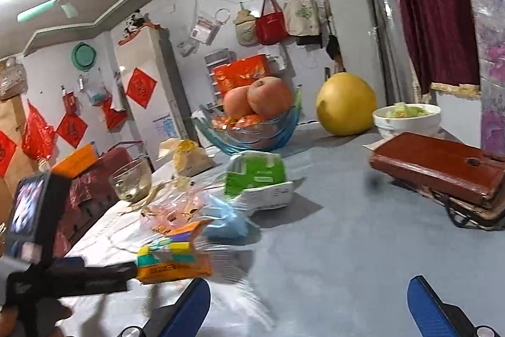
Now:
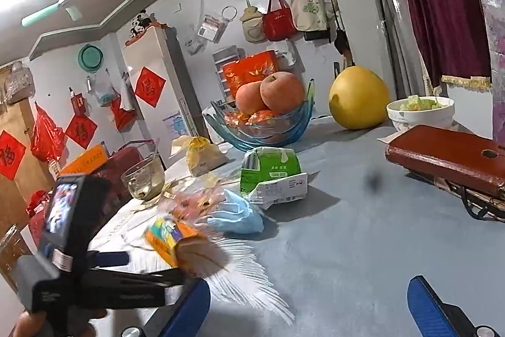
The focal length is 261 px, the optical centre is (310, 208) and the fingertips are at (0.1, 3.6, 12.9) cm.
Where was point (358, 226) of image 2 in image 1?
[340, 234]
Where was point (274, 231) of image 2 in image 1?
[257, 236]
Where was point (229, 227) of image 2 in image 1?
[213, 232]
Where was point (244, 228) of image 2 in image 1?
[228, 233]
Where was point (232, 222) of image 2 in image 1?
[216, 227]
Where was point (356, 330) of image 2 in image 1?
out of view
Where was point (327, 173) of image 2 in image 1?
[312, 179]
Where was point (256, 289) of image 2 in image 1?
[237, 294]
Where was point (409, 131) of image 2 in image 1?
[395, 138]
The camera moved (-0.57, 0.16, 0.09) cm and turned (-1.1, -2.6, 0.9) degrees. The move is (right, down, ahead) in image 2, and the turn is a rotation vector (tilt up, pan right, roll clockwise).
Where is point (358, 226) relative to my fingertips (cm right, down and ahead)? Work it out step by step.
Match in image 1: (340, 234)
Lens distortion: small
With the camera's turn undone = (340, 234) rotated by (1.1, 2.6, -0.9) degrees = (352, 229)
Parallax in x = 352 - 358 = -6 px, too small to triangulate
Estimated depth ~ 24.7 cm
Right of the camera = (x - centre x) * depth / focal length = (358 - 310) * 24.7 / 261 = 4.5 cm
Down from the camera = (y - centre y) * depth / focal length = (226 - 208) * 24.7 / 261 = 1.7 cm
Offset = (right, down, depth) - fingertips = (4.5, 1.7, 24.7) - (0.1, 3.6, 12.9) = (4.4, -1.9, 11.8) cm
Would the fingertips close on that exact spot? no
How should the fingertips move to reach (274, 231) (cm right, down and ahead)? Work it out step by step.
Match in image 1: (257, 236)
Lens distortion: small
With the camera's turn undone = (257, 236) rotated by (1.1, 2.6, -0.9) degrees = (270, 231)
Parallax in x = 270 - 274 = -4 px, too small to triangulate
Estimated depth ~ 27.7 cm
Right of the camera = (x - centre x) * depth / focal length = (274 - 310) * 27.7 / 261 = -3.8 cm
Down from the camera = (y - centre y) * depth / focal length = (231 - 208) * 27.7 / 261 = 2.4 cm
Offset = (right, down, depth) - fingertips = (-3.8, 2.4, 27.7) - (0.1, 3.6, 12.9) = (-3.9, -1.2, 14.8) cm
Would the fingertips close on that exact spot? no
